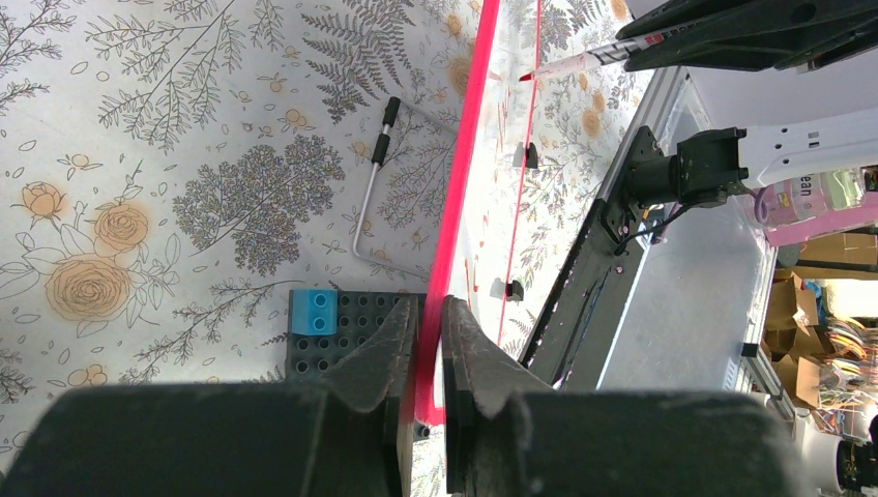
| the blue block horizontal offset from tool tip | 9 cm to the left. |
| the blue block range from camera | 32 cm. |
